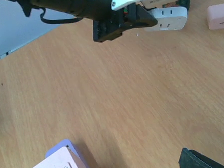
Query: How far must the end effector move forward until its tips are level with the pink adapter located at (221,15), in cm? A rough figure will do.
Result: ~32cm.
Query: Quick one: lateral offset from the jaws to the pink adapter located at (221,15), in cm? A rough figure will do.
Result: Right: 25cm.
